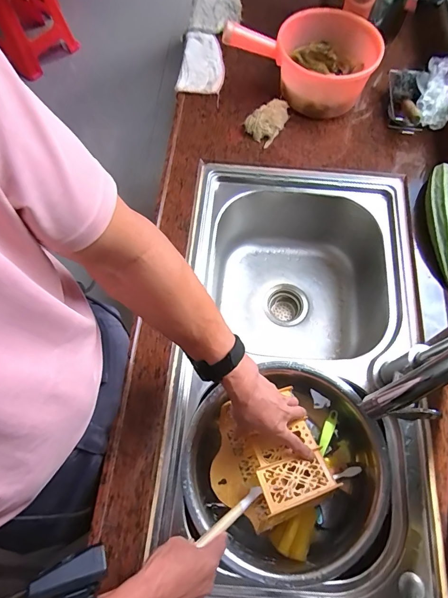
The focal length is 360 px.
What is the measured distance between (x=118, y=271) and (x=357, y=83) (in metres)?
0.649

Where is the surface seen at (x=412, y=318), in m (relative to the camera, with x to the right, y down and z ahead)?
(0.332, 0.037, 0.613)

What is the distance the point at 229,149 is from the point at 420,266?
45.7 cm

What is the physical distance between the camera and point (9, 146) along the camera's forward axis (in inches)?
9.80

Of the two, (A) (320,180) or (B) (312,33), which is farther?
(B) (312,33)

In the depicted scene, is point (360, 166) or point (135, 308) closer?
point (135, 308)

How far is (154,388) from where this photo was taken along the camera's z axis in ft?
1.884

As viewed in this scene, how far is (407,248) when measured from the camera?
0.692 m

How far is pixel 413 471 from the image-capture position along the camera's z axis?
0.524 meters

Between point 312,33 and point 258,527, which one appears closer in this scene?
point 258,527

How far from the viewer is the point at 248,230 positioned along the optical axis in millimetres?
860

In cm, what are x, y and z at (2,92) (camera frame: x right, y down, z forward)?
(-13.9, -12.8, 24.3)

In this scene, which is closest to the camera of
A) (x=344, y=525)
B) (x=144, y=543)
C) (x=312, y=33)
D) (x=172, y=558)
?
(x=172, y=558)

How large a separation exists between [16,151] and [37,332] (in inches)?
5.32

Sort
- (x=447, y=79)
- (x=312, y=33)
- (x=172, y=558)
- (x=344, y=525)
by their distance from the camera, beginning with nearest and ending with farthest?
(x=172, y=558), (x=344, y=525), (x=447, y=79), (x=312, y=33)

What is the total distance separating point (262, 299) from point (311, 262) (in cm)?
15.7

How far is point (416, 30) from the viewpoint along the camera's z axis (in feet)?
2.652

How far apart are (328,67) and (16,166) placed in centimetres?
80.0

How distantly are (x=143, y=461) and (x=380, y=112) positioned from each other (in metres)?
0.851

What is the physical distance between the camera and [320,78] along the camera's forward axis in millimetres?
736

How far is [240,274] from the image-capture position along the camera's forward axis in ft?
2.902

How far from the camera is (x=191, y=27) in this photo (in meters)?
0.936

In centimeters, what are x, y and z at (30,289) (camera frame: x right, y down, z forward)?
(-14.7, -0.6, 28.4)
